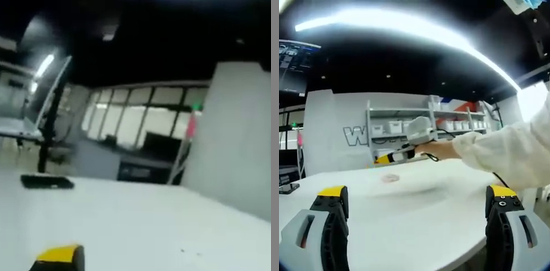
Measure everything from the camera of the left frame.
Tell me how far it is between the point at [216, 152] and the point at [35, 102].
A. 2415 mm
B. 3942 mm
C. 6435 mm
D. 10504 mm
A

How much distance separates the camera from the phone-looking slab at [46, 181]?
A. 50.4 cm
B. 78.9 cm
A

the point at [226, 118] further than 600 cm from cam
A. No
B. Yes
A

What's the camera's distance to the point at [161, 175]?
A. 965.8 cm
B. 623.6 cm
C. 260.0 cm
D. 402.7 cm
C

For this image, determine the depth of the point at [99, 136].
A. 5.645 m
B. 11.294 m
A

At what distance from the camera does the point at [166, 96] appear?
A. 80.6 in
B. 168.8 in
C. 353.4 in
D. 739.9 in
B

